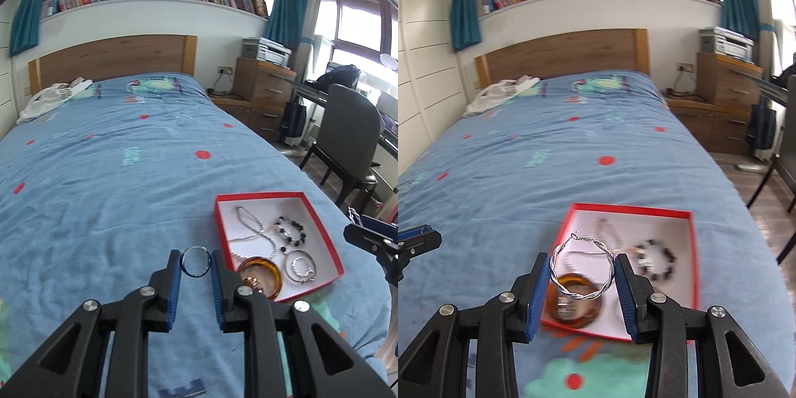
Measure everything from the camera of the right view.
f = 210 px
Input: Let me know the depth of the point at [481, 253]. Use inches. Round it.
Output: 13 in.
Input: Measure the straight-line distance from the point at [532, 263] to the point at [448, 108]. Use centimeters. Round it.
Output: 195 cm.
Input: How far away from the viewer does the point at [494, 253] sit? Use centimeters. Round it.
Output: 32 cm.
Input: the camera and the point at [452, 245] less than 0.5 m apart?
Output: Yes.
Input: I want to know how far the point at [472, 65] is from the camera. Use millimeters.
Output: 1438 mm.
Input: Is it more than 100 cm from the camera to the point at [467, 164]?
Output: No.
